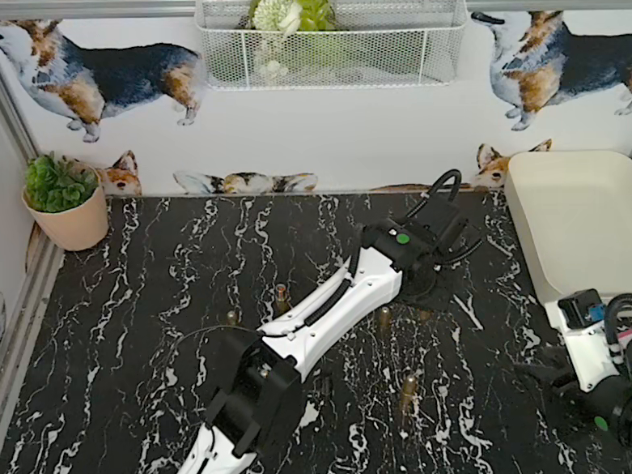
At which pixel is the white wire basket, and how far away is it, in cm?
(306, 35), 85.7 cm
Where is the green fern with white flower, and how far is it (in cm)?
(303, 2), 83.2 cm
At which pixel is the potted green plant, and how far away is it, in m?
(65, 194), 1.054 m
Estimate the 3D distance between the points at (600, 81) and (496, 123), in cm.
19.2
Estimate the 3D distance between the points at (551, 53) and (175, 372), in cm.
84.0
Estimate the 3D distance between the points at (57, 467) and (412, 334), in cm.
58.7
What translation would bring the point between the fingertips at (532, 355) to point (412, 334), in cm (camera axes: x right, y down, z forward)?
-8.3, 2.4, 33.7
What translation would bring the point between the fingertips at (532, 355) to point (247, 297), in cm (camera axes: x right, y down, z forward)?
-37.0, -3.2, 39.6
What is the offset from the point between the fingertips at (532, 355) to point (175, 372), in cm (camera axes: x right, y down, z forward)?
-47.7, 8.1, 30.0
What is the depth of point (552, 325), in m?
0.606
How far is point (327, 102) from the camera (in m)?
1.107
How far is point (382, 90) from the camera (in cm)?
93.4
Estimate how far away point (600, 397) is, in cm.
57.2
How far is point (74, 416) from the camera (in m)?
0.939
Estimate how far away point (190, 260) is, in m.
1.134
